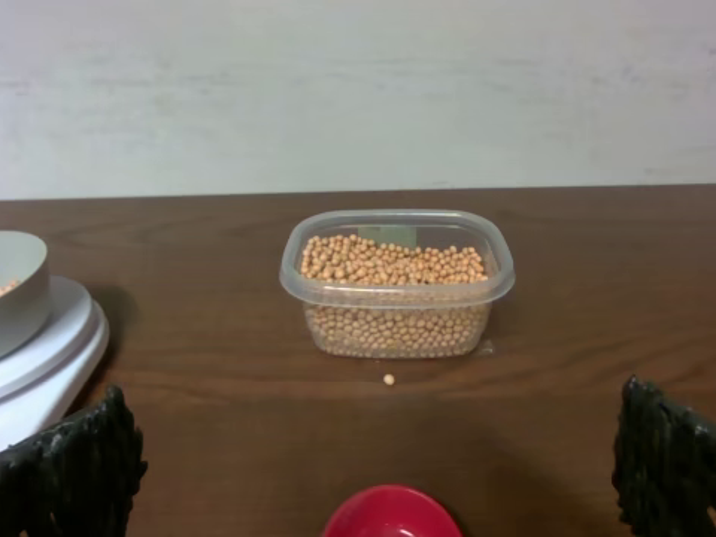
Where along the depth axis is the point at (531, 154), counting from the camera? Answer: Maybe 23.7 in.
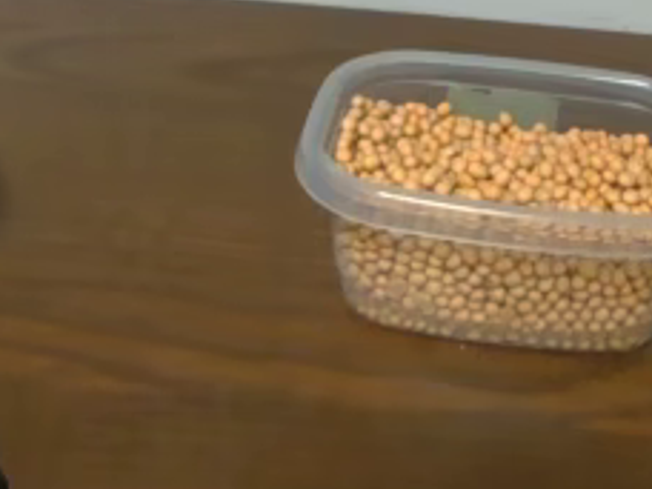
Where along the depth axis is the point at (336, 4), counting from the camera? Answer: Maybe 23.8 in.
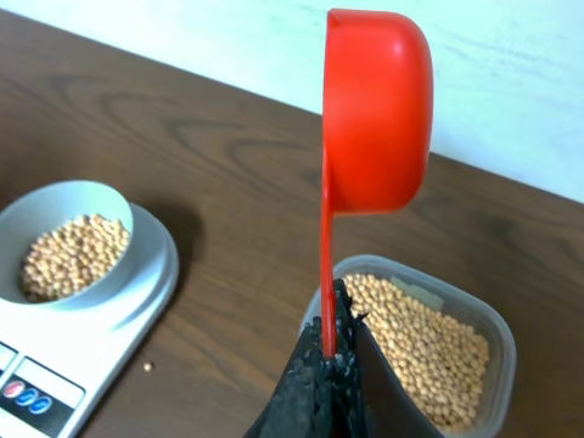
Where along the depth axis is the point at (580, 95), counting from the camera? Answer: Maybe 14.4 in.
